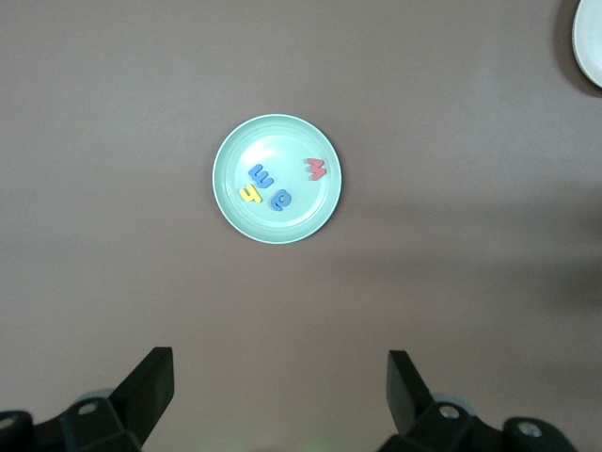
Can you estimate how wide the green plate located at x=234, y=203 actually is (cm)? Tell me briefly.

The green plate located at x=234, y=203 is approximately 20.0 cm in width.

